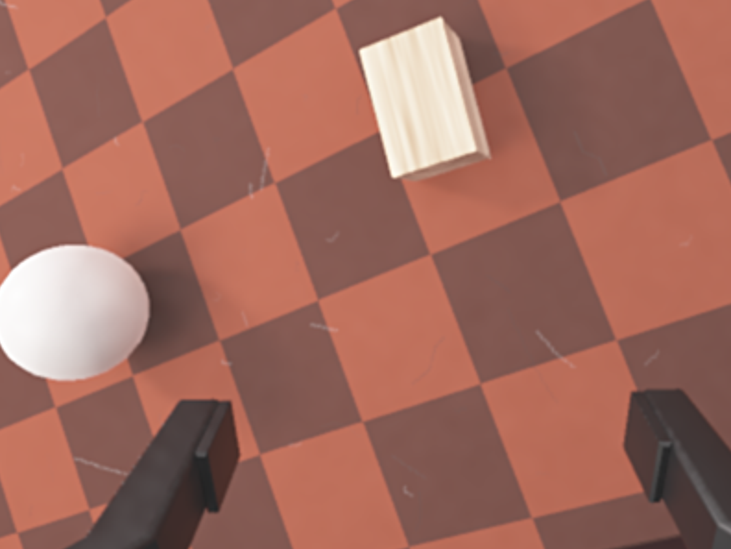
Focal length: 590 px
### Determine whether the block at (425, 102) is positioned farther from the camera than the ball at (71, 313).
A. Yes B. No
B

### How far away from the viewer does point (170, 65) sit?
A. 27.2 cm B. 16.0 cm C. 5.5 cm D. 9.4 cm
A

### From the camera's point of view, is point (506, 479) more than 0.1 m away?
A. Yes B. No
A

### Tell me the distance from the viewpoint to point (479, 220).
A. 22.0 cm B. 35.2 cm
A

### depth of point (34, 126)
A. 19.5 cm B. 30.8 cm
B

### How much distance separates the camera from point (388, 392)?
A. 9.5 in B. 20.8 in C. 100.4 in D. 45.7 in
A

